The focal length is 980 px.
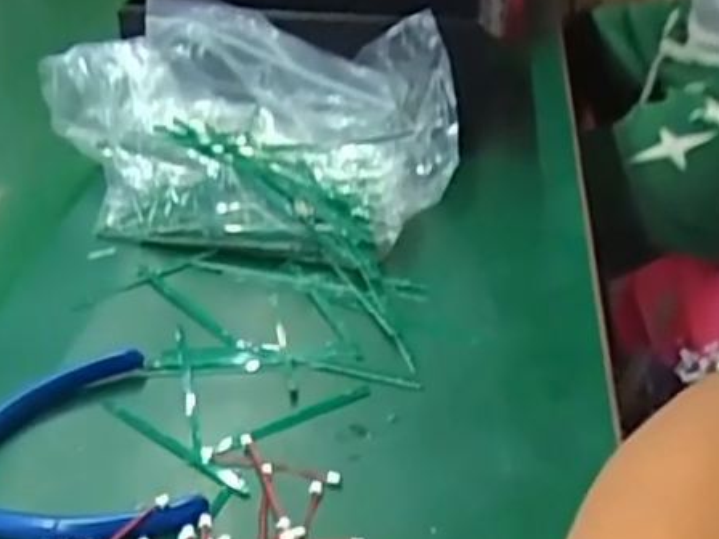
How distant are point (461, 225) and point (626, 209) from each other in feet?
1.88

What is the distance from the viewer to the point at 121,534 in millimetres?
349

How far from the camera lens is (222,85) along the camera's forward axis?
56.4cm

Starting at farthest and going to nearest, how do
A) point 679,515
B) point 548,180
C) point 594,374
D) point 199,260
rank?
point 548,180 → point 199,260 → point 594,374 → point 679,515

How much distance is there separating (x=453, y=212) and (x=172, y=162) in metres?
0.16

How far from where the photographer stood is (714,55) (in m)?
1.18

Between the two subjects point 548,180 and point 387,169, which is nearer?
point 387,169

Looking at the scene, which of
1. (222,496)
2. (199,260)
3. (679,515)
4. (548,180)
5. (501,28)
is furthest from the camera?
(501,28)

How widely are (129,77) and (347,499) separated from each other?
32.2cm

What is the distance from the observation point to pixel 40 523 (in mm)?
351

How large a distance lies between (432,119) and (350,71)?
3.90 inches

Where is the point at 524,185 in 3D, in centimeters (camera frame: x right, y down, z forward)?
(10.1, -5.2, 61.3)

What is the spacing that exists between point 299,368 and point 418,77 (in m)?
0.23

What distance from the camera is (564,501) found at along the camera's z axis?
373 mm

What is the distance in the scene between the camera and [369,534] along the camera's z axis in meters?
0.36

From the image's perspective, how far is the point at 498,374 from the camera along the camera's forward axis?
1.448ft

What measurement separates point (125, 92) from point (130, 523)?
1.028 feet

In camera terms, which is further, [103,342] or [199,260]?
[199,260]

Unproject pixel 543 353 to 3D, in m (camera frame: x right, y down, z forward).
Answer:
(0.083, 0.038, 0.451)

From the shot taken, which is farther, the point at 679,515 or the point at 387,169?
the point at 387,169

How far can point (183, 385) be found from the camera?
438 mm

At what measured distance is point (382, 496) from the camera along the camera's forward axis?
380mm

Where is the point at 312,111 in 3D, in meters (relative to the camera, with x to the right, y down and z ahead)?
(-0.027, -0.088, 0.545)
